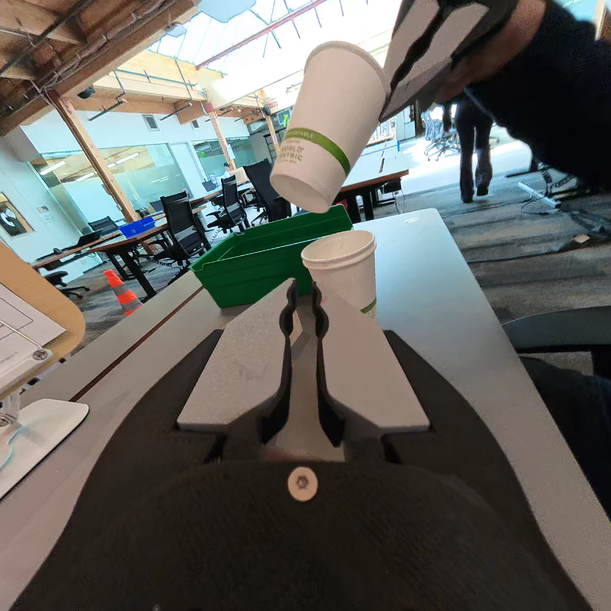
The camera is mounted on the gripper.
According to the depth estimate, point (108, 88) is 482.8 cm from the camera.
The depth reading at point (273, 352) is 8.6 cm.
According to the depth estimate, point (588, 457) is 28.0 cm from the camera.
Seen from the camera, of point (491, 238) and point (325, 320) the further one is point (491, 238).
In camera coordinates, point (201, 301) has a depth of 59.4 cm.
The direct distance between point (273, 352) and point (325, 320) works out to 2.6 cm.
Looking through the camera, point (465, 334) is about 28.7 cm away.
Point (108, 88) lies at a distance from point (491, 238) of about 687.8 cm.
